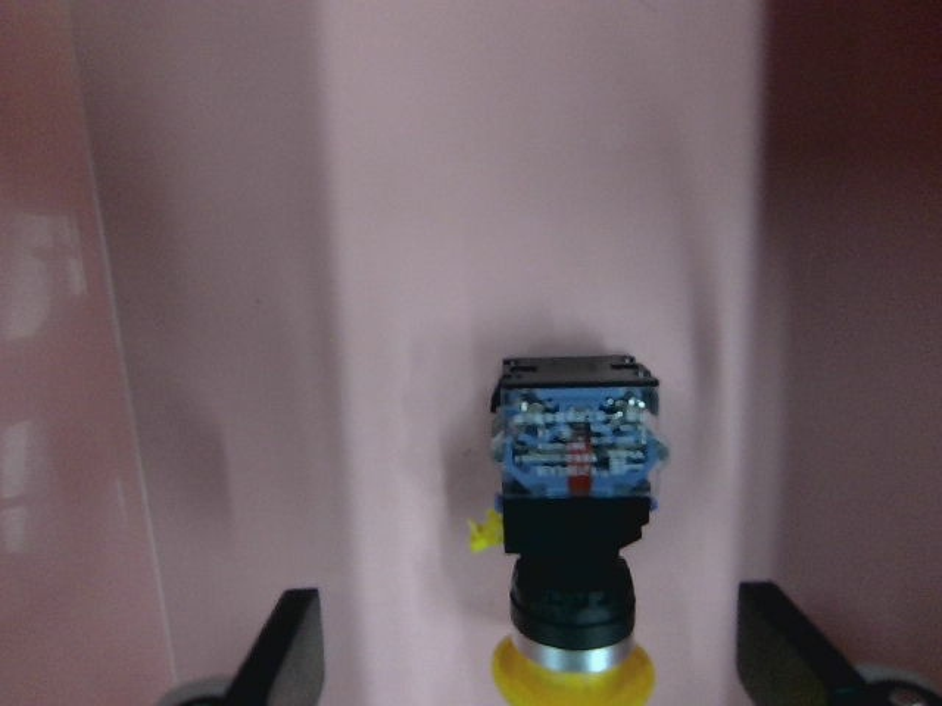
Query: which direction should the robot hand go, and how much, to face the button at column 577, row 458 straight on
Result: right 10 mm, up 38 mm
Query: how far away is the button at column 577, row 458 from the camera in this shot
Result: 141 mm
